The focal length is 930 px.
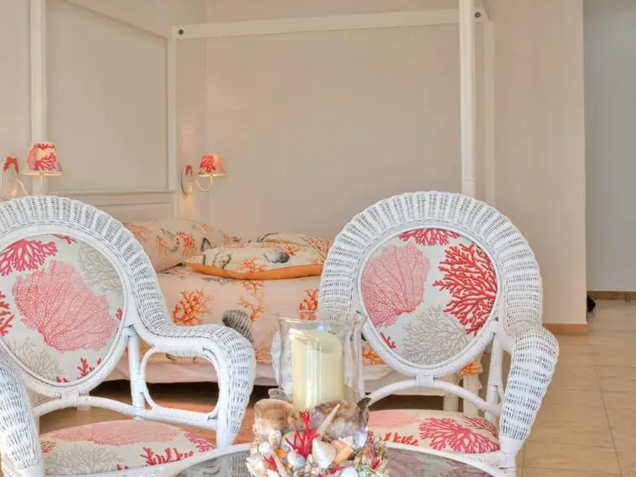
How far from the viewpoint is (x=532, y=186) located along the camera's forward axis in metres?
6.38

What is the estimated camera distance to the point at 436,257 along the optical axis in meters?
2.53

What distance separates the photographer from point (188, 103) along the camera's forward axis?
6.13 metres

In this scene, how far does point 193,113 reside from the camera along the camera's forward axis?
6219 millimetres

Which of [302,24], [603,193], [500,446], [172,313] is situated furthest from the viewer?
[603,193]

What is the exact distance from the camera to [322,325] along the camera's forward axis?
1562 millimetres

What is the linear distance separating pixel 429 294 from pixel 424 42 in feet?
13.3

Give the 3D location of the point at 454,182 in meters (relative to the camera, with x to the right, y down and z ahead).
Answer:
(0.89, -0.37, 6.19)

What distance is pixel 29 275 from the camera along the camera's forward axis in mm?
2261

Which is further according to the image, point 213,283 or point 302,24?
point 302,24

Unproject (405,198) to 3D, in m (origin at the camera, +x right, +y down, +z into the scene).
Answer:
(0.24, -0.11, 2.59)

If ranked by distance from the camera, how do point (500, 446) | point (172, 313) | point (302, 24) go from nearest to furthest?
point (500, 446) < point (172, 313) < point (302, 24)

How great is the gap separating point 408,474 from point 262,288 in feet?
8.25

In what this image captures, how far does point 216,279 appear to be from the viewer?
4.19 metres

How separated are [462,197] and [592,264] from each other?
20.2ft

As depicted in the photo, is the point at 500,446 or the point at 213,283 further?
the point at 213,283

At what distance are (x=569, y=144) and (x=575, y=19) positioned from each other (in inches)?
31.7

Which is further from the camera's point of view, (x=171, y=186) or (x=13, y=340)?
(x=171, y=186)

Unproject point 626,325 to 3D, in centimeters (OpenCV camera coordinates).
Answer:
(218, 62, 675)

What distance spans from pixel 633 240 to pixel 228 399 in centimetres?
682

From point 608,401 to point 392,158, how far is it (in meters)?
2.53

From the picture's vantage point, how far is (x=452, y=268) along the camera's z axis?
2514 mm

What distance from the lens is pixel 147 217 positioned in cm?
540
